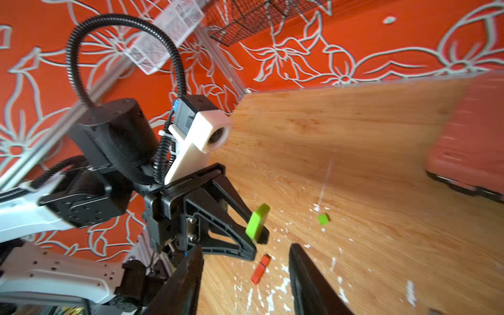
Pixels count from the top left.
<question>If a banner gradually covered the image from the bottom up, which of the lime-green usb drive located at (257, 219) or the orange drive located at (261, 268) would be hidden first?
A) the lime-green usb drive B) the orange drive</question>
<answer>B) the orange drive</answer>
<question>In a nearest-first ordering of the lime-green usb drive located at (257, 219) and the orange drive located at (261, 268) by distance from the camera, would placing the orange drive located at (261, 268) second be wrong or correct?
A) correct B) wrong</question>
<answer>A) correct</answer>
